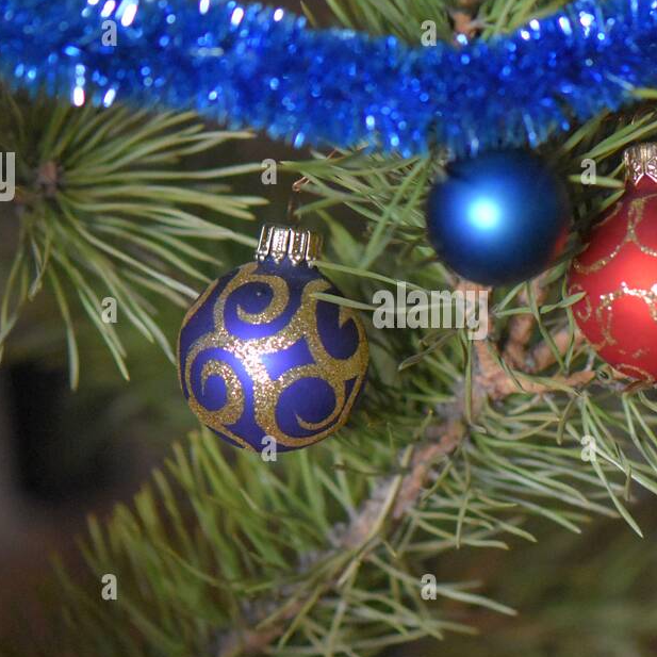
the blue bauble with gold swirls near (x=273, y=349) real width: 3.7 cm
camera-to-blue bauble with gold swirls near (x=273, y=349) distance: 27.7 cm
